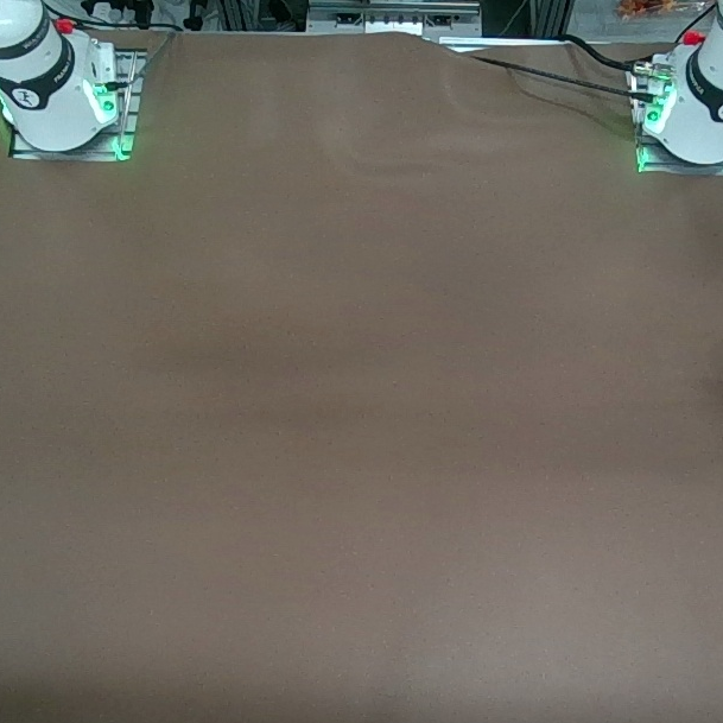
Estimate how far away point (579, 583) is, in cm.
103.6
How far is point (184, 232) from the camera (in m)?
1.209
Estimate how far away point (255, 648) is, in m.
1.008
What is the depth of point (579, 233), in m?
1.201
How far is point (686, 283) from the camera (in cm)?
117.1
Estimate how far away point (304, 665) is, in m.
1.000
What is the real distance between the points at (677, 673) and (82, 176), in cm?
114.6
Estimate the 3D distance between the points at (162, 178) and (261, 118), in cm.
19.2
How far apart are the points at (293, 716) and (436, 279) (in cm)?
65.3
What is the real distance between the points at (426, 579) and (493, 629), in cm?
10.7
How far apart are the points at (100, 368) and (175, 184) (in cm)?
32.7
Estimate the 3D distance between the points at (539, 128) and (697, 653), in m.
0.828
